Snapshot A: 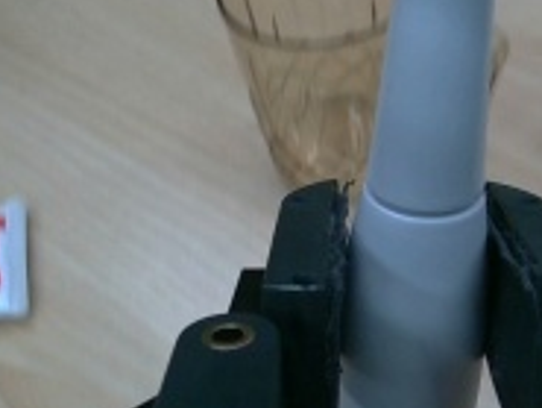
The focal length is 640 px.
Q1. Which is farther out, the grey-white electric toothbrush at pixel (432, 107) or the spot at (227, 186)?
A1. The spot at (227, 186).

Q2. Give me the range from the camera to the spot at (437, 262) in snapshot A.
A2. 8.2 cm.

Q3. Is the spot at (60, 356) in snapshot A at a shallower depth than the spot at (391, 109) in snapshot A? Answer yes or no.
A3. No.

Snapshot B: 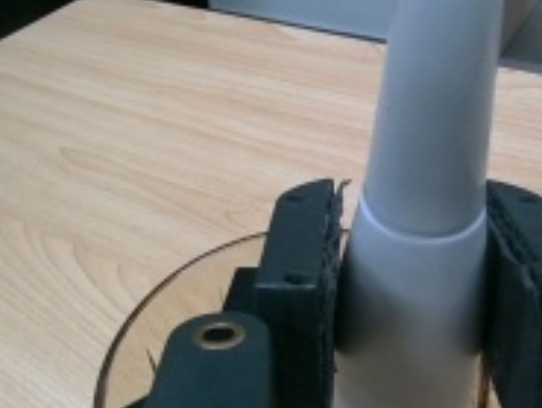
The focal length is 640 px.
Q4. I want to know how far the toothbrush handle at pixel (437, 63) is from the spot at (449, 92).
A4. 0.4 cm.

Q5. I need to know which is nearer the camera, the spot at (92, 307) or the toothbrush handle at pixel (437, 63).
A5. The toothbrush handle at pixel (437, 63).

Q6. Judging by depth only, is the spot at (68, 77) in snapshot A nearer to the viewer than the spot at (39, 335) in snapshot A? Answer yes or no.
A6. No.

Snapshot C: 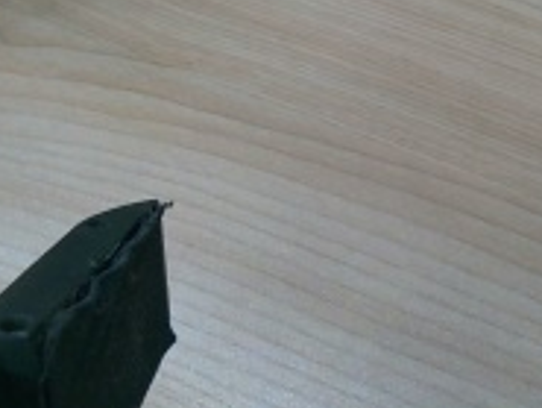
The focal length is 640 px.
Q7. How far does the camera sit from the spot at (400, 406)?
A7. 14.9 cm.

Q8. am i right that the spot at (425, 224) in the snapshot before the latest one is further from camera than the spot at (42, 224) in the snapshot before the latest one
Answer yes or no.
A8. No.

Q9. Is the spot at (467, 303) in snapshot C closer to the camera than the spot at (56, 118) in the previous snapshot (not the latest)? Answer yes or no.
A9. Yes.

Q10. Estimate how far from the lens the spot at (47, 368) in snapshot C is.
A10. 6.7 cm.

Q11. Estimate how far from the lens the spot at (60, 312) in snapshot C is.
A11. 7.1 cm.

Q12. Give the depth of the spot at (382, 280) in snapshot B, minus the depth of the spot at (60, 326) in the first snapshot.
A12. -19.7 cm.

